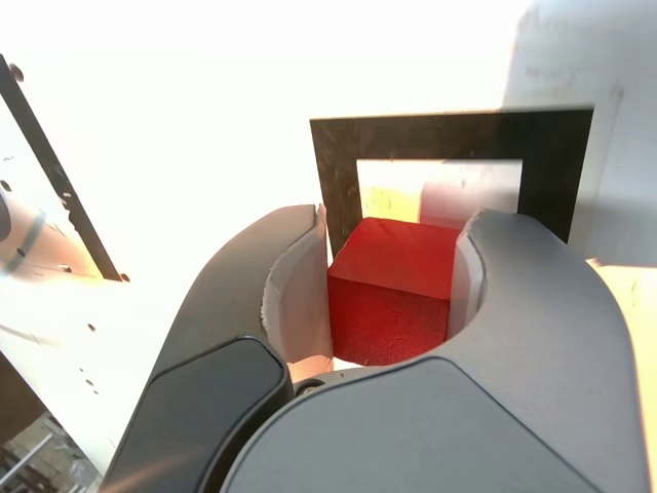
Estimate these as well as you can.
> What distance is the spot at pixel (47, 333) from the camera at? Report lengths in inches.
15.6 in.
> what depth is the spot at pixel (167, 176) at
Report lengths in inches.
8.3 in.
> For the red cube at (392, 287) and the spot at pixel (129, 38), whose distance to the camera is larger?
The spot at pixel (129, 38).
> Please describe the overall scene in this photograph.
A grey gripper with two curved fingers is positioned around a red block on a brightly lit white surface. A black rectangular outline lies on the surface just beyond the block. A dark strip and several small holes or marks are visible on the left side.
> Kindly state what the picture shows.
The picture shows a grey robotic gripper with its fingers on either side of a red block, above a white surface marked with a black rectangular frame.
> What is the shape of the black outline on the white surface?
The black outline is rectangular.
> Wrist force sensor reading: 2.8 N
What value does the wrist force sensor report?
2.8 N
